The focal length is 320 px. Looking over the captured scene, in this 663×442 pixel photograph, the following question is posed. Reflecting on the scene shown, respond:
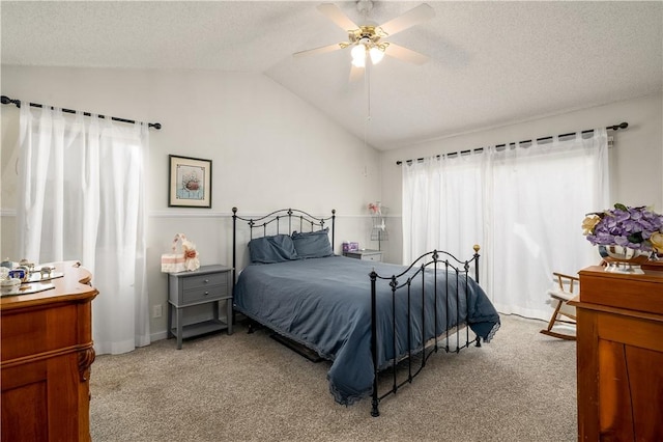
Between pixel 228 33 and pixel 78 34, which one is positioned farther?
pixel 228 33

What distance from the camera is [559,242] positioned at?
3664 millimetres

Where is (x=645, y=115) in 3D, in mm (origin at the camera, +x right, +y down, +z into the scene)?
(3168, -1059, 3193)

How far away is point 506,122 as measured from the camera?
13.4 ft

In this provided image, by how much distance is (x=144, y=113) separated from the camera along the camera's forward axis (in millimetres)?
3223

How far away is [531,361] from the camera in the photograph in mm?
2725

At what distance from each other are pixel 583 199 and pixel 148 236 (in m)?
4.69

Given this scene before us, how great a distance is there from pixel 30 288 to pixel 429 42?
11.0 feet

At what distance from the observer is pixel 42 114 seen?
8.69 ft

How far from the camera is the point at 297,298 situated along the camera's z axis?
2645 mm

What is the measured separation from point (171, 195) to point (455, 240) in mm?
3704

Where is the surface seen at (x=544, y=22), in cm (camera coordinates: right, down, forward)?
(171, -160, 255)

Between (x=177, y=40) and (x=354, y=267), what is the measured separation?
2.73m

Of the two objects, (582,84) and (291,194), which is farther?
(291,194)

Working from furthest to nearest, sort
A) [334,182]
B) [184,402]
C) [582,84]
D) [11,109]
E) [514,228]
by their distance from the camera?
[334,182]
[514,228]
[582,84]
[11,109]
[184,402]

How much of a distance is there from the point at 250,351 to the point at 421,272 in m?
1.76

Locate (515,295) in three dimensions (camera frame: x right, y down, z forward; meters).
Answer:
(2.33, 0.94, 4.02)

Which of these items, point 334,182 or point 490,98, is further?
point 334,182

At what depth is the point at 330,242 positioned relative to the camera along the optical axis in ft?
16.0

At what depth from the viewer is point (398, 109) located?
4.25 meters

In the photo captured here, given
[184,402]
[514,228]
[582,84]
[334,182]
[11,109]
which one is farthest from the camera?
[334,182]

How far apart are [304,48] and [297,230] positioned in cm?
228

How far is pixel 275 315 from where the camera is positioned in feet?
9.39
